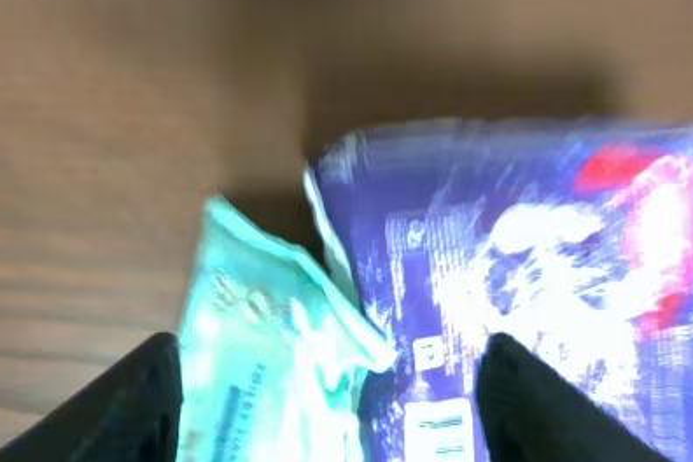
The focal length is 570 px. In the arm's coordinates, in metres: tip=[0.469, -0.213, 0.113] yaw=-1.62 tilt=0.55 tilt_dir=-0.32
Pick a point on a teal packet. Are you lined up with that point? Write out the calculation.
Teal packet: at (280, 347)
Spot straight below the gripper: (278, 285)
Offset right in the image ≈ 0.001 m
Offset up in the image ≈ -0.018 m
Image right, in the arm's axes = (cos(yaw), sin(yaw)) = (cos(-1.62), sin(-1.62)) = (-0.049, -0.999)
Image up, in the arm's axes = (-sin(yaw), cos(yaw)) = (0.999, -0.049)
Move = offset right · image right + offset up · image up = 0.001 · (-0.049, -0.999) + (-0.018) · (0.999, -0.049) = (-0.018, 0.000) m
New position = tip + move = (0.469, -0.213) + (-0.018, 0.000) = (0.451, -0.213) m
Length of the move = √((-0.018)² + 0.000²) = 0.018 m
Lined up (within 0.02 m)? 0.018 < 0.02, so yes
